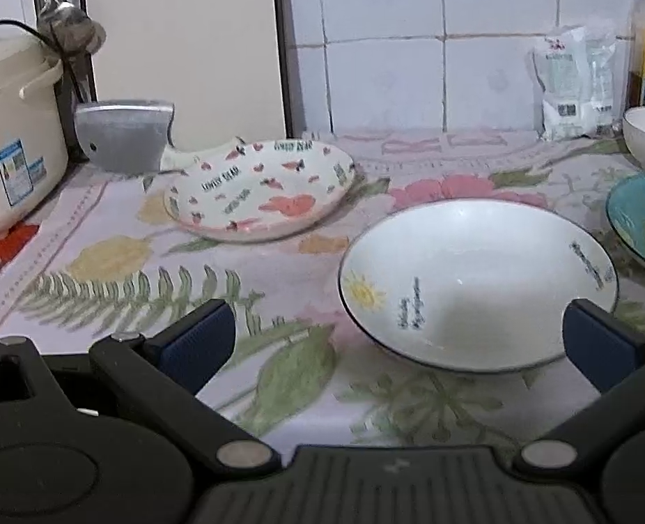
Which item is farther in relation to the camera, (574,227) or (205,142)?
(205,142)

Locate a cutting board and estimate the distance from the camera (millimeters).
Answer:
[182,11], 571 millimeters

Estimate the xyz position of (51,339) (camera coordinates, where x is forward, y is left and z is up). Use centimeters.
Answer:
(39.5, 23.0, -7.2)

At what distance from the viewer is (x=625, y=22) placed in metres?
0.541

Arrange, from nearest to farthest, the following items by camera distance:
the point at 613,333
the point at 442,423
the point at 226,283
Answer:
the point at 613,333 < the point at 442,423 < the point at 226,283

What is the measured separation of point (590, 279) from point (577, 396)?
103 millimetres

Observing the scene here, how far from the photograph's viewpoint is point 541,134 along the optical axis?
0.636 m

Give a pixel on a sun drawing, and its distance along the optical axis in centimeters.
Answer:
(363, 292), 38.1 centimeters

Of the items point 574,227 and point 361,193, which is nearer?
point 574,227

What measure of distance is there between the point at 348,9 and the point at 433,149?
0.674 ft

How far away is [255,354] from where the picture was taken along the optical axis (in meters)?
0.365

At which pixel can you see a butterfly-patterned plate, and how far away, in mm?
(262,189), 562 mm

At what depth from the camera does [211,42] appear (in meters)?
0.585

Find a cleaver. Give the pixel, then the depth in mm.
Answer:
(127,136), 640 mm

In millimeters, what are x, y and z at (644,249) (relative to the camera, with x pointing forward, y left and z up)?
(385, -274, 3)

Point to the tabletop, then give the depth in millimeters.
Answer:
[276, 380], 343 millimeters

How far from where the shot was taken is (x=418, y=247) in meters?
0.422

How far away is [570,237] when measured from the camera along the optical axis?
38.4cm

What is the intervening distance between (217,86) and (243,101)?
0.127 ft

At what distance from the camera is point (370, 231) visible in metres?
0.416

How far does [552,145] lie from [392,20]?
256 millimetres

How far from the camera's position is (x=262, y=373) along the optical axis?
1.150ft
